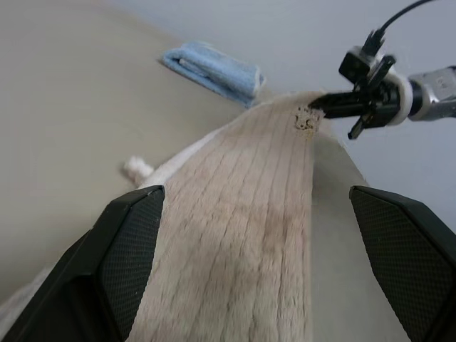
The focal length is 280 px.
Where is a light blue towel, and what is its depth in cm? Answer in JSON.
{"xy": [233, 78], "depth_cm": 46.4}
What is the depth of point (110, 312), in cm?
6.2
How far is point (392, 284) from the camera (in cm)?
7.7
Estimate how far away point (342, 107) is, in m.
0.329
